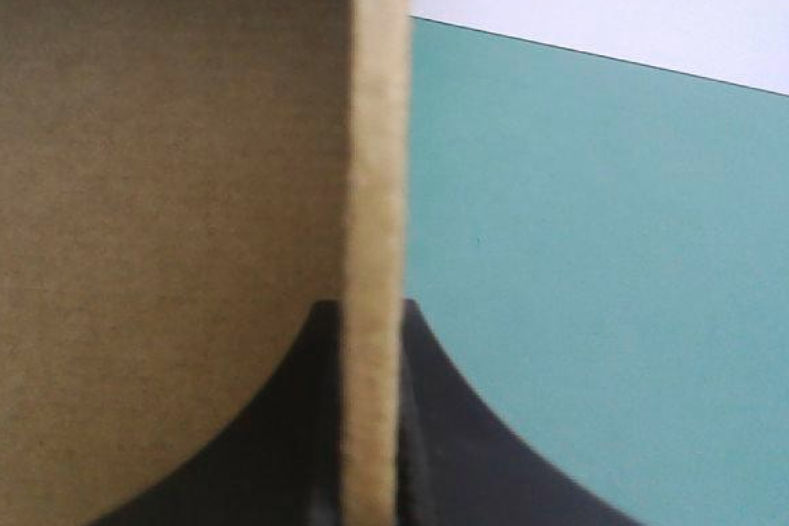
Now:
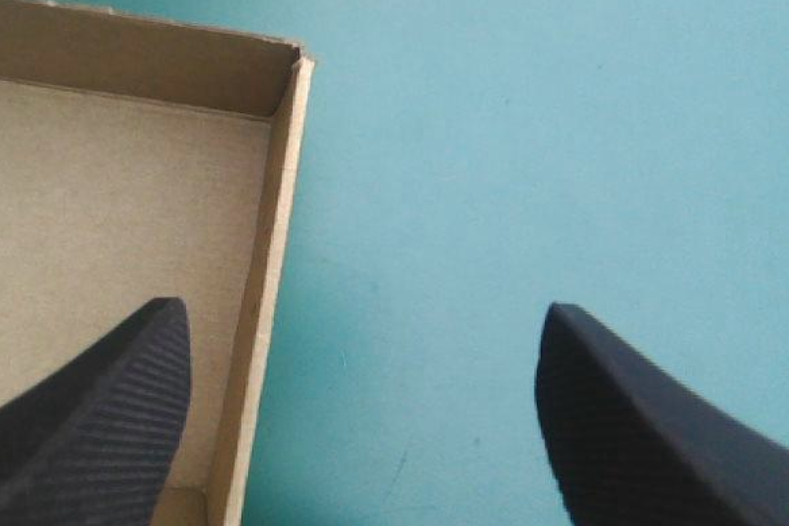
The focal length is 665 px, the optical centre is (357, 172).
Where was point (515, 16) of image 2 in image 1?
[490, 190]
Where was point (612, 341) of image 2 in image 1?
on the gripper
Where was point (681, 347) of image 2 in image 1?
[606, 419]
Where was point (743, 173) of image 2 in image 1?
[653, 299]
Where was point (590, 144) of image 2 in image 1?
[539, 273]
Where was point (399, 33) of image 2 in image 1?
[414, 197]
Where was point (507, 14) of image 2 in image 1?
[484, 188]
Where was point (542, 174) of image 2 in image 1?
[505, 290]
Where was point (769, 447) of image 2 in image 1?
on the gripper
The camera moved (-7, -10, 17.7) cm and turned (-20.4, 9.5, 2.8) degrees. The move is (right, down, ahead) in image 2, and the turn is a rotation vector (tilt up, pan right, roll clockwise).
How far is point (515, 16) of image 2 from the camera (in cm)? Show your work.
Same point in image 1: (490, 190)
Lens distortion: small
Without the rotation = (490, 190) rotated by (20.4, -9.5, -2.8) degrees = (376, -58)
Disparity in x = 376 − 515 = -139 px
Pixels from centre = 376 − 357 = 19 px
Depth = (focal length × move right − pixels from centre × move ahead) / disparity = (665 × (-7) − 19 × 17.7) / (-139) = (-4655 − 336.3) / (-139) = -4991.3 / (-139) = 35.9 cm
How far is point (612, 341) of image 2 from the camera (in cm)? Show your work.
Same point in image 1: it moves with the camera, so can't triangulate
Estimated depth ≈ 10.3 cm
